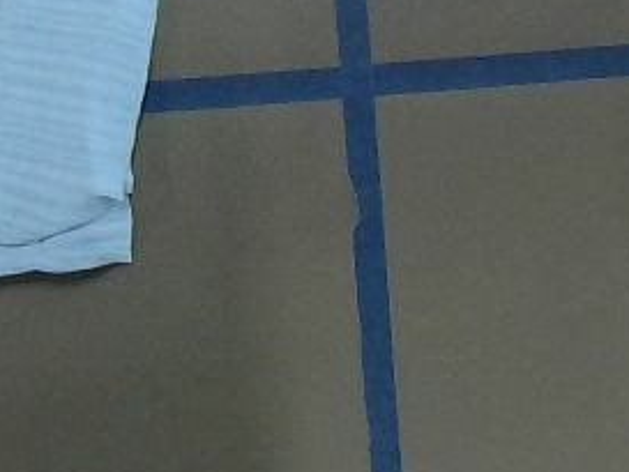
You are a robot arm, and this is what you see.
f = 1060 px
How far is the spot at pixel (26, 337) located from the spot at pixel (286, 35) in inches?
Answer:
4.9 inches
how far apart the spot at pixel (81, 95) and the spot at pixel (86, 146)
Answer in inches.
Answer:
0.6 inches
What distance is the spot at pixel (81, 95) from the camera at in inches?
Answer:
13.6 inches
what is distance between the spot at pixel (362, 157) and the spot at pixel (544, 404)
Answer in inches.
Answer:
3.8 inches
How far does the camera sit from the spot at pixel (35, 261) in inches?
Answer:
13.6 inches
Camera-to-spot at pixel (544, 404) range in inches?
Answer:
12.8 inches
